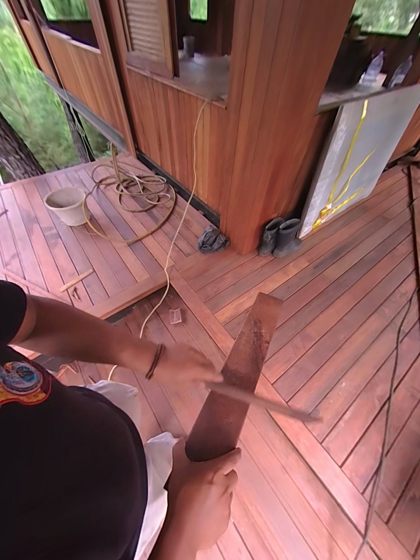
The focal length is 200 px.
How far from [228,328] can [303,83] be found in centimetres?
111.4

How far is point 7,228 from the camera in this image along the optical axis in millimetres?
1640

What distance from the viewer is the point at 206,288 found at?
1.269 metres

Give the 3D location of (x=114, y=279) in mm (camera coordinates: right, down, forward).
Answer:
(-608, -5, 1291)

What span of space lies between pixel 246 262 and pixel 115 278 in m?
0.873

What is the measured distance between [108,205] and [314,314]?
159.5 cm

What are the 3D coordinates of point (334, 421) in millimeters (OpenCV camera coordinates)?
(557, 629, 905)

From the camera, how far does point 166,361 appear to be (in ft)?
1.181

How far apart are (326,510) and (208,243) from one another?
1.408 metres

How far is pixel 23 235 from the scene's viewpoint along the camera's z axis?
1.568 m

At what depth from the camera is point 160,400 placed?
1.125 metres

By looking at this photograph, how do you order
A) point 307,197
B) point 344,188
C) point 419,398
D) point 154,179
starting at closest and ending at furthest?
point 419,398, point 307,197, point 344,188, point 154,179

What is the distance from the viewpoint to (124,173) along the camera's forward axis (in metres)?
1.837

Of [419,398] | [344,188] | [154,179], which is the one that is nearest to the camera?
[419,398]

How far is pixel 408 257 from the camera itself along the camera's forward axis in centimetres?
162.6

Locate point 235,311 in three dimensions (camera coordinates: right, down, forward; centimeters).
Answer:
(15.1, 18.6, 118.4)

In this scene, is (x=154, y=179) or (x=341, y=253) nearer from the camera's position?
(x=341, y=253)

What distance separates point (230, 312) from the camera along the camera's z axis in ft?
3.870

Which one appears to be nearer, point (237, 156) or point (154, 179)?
point (237, 156)

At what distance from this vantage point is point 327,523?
79.9cm

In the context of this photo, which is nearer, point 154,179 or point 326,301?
point 326,301

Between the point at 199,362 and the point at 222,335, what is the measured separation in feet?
2.493

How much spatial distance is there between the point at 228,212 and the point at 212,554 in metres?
1.705
